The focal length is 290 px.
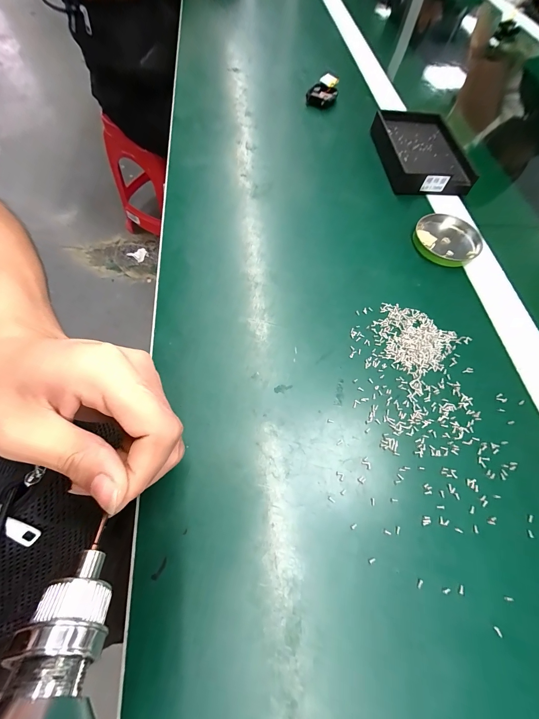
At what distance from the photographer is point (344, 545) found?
0.178 m

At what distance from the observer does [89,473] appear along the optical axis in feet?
0.392

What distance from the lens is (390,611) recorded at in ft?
0.539

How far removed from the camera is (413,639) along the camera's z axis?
6.31 inches

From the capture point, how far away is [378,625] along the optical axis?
0.529ft

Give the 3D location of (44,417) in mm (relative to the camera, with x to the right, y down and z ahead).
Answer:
(-98, 25, 126)

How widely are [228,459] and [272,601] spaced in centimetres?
8.3

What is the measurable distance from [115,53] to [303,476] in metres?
0.964

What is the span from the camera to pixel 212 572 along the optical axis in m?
0.170

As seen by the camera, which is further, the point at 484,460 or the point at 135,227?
the point at 135,227

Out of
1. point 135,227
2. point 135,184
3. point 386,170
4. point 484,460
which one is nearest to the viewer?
point 484,460

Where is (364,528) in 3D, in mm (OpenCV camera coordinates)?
(60, 107, 183)

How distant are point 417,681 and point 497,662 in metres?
0.047

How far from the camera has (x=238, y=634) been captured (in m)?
0.157

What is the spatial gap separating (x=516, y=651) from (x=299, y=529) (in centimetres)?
13.3

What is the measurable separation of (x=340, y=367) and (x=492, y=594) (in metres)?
0.164

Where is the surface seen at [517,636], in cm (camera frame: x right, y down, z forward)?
(14.0, 15.7, 16.3)

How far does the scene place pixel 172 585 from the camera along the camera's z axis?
16.5cm

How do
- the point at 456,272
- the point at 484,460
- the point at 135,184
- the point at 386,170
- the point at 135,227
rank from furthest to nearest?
the point at 135,227 > the point at 135,184 > the point at 386,170 > the point at 456,272 > the point at 484,460

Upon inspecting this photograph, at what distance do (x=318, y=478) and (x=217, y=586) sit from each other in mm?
86

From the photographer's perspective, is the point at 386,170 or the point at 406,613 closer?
the point at 406,613

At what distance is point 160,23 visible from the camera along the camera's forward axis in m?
0.718
